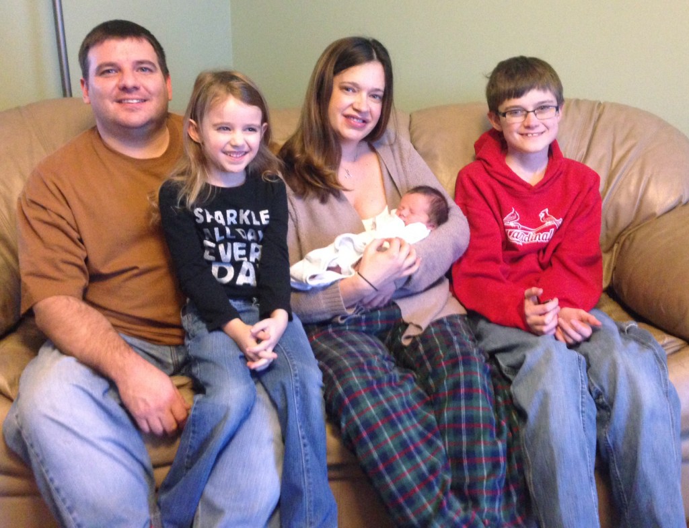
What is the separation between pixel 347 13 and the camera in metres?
2.59

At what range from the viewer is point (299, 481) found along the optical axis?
4.14 ft

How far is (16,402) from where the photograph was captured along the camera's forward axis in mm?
1313

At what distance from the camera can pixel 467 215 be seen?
1.80 metres

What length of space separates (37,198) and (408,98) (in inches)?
62.4

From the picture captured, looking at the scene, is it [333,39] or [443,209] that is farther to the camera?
[333,39]

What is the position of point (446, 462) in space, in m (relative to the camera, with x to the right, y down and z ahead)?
(0.21, 0.42, 1.30)

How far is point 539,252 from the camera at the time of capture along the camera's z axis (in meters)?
1.78

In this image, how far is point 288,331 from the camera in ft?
4.81

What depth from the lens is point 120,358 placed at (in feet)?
4.45

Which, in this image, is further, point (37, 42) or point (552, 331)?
point (37, 42)

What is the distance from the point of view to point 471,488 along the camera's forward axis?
4.13ft

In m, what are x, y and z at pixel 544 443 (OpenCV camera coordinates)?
(0.42, 0.37, 1.29)

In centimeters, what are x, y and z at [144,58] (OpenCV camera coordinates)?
(-50, -52, 156)

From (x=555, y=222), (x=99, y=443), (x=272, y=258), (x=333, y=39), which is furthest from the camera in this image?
(x=333, y=39)

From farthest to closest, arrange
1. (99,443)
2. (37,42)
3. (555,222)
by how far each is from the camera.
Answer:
(37,42) → (555,222) → (99,443)

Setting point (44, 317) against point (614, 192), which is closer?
point (44, 317)

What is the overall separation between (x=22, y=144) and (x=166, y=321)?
73cm

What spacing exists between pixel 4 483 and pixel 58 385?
29 centimetres

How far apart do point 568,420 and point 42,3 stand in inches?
86.4

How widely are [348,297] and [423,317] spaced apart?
0.21m

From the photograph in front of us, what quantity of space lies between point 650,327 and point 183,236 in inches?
49.7

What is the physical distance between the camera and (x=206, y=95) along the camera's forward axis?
1408 mm
